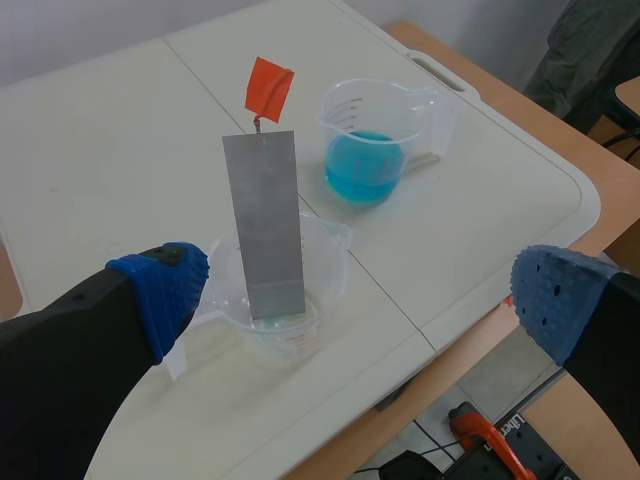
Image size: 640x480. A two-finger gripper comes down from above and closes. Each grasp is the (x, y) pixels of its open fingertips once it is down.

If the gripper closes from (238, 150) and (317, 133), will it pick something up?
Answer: No

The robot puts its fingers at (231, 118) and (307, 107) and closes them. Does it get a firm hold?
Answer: Yes

